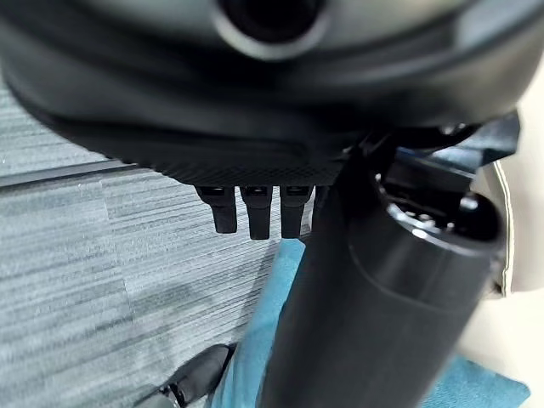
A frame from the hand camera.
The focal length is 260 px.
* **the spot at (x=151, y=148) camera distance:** 6.3 cm.
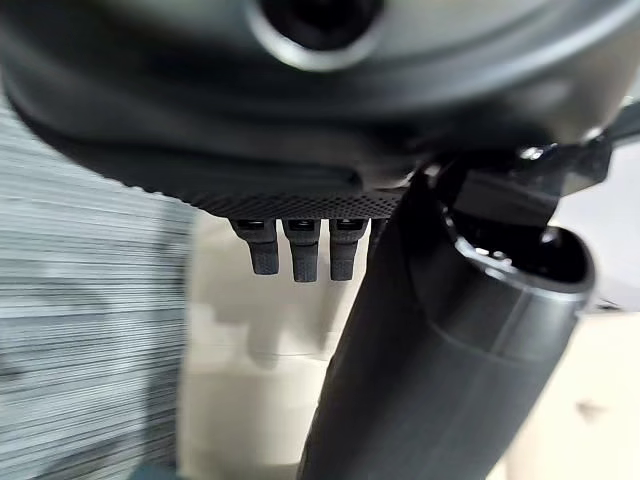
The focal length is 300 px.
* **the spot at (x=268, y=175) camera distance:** 6.5 cm.
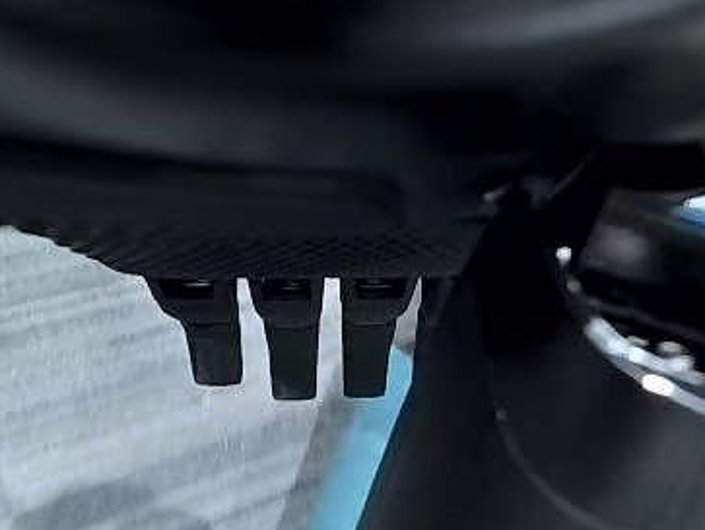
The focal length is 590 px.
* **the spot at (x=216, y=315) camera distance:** 15.1 cm.
